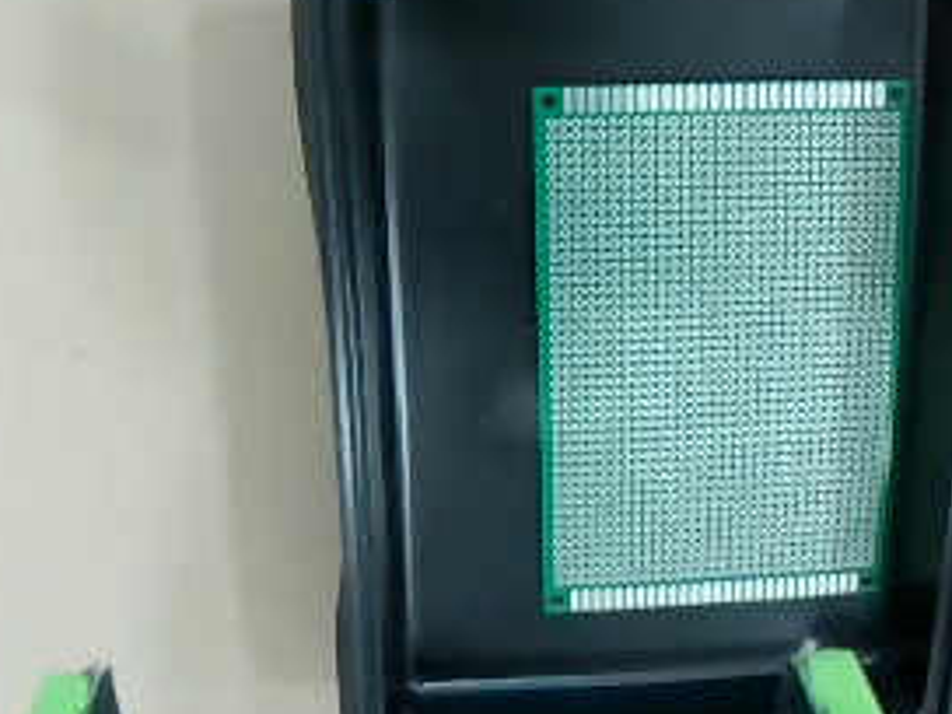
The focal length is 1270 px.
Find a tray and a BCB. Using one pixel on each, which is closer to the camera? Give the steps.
Tray: at (344, 320), depth ~ 23.1 cm
BCB: at (719, 351), depth ~ 26.4 cm
Comparison: 23.1 < 26.4
Closer to the camera: tray
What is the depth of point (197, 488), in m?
0.27
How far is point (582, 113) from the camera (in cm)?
24.9
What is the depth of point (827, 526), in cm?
27.6
